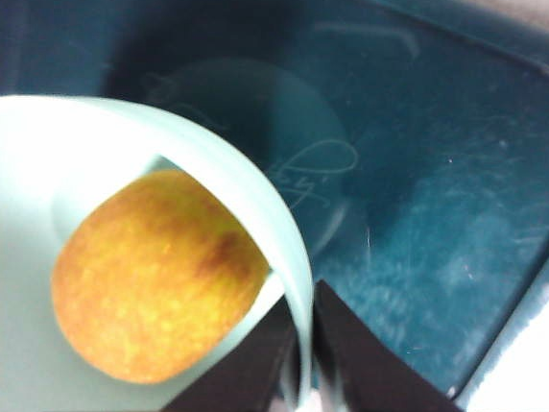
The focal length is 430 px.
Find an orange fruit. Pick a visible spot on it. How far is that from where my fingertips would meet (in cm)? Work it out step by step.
Where the fingertips would meet: at (310, 295), depth ≈ 12.3 cm
Orange fruit: at (159, 272), depth ≈ 11.6 cm
Ahead = object depth - fingertip depth = 11.6 - 12.3 = -0.7 cm
Right of the fingertips ≈ -4.0 cm
Down from the fingertips ≈ -0.8 cm
Total distance = √(ahead² + right² + down²) = √((-0.7)² + (-4.0)² + (-0.8)²) = 4.1 cm
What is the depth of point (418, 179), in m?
0.157
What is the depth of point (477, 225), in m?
0.160
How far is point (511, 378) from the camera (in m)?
0.182
